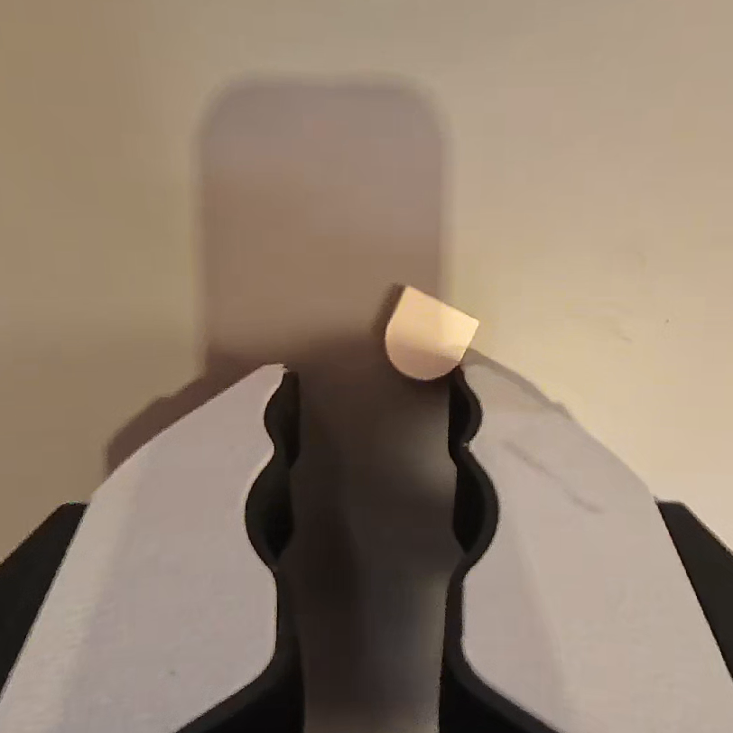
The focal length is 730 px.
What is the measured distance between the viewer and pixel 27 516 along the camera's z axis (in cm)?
15.7

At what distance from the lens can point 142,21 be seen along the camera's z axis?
0.490ft

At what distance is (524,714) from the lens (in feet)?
0.213

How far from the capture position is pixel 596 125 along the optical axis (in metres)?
0.141

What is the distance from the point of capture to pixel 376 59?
0.475ft

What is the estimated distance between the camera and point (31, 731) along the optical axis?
2.55 inches
